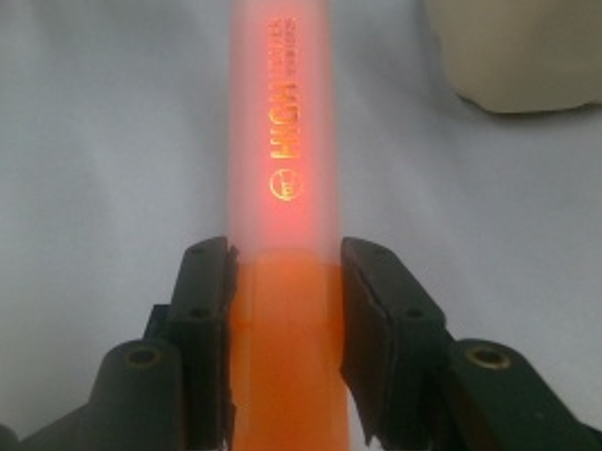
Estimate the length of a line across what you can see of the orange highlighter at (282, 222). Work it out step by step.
Actual span: about 1.9 cm
Edge pixels: (231, 222), (337, 222)
Span in pixels = 337 - 231 = 106 px
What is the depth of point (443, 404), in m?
0.07
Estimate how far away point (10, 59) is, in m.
0.21
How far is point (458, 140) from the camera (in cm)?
17.5
